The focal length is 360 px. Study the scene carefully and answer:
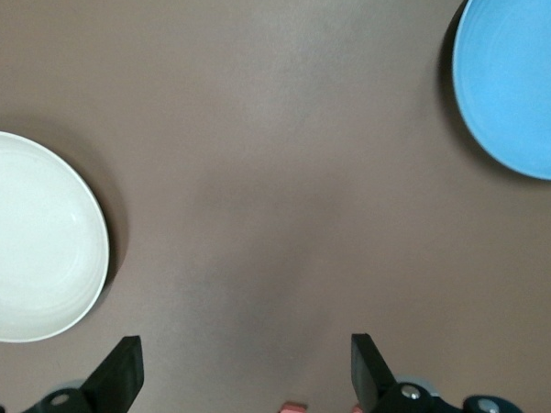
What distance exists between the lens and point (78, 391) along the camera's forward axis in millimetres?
107

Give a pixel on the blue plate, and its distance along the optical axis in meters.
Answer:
(515, 86), 0.303 meters

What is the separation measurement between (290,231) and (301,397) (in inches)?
7.06

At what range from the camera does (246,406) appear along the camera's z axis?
369 mm

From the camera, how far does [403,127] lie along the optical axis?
1.033ft

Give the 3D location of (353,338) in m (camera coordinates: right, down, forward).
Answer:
(0.032, 0.054, 0.145)

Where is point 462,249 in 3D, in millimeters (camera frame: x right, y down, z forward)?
(176, 40, 334)

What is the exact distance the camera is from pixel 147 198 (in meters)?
0.330

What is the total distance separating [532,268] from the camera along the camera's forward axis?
0.337 m

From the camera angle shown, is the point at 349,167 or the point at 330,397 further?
the point at 330,397

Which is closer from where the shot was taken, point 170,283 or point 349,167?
point 349,167

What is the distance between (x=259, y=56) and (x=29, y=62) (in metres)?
0.204

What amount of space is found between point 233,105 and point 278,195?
0.294 ft

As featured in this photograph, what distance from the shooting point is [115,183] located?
0.328m

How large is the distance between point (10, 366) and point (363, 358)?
0.406 m

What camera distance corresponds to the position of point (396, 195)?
326 mm

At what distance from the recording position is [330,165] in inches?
12.68
